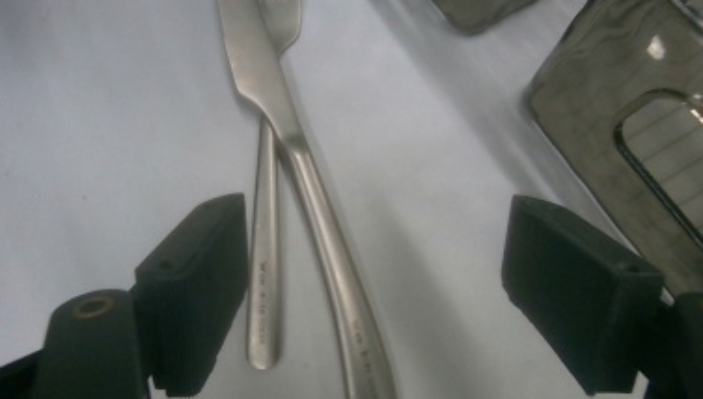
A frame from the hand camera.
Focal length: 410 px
(1) How far is the surface at 137,153 from where the picture was taken? Use a full sentence.
Solution: The photo places the surface at 137,153 at a depth of 171 millimeters.
(2) Find the distance between the surface at 634,265 and the camera. Use a full sentence.
Solution: From where the picture was taken, the surface at 634,265 is about 68 millimeters away.
(3) What distance is the surface at 662,8 from the camera at? Use a full sentence.
Solution: The z-distance from the camera to the surface at 662,8 is 96 millimeters.
(4) So how far away from us is the surface at 269,28 in this picture? Tell me briefly.
Solution: The depth of the surface at 269,28 is 180 millimeters.
(5) Checking: how far is the surface at 310,146 from my camera right now? Use a full sentence.
Solution: Relative to the camera, the surface at 310,146 sits at a depth of 169 millimeters.
(6) Give the 3D distance separating the surface at 124,192 and the surface at 435,185. Use a full sentence.
Solution: Taking depth into account, the surface at 124,192 and the surface at 435,185 are 129 millimeters apart.
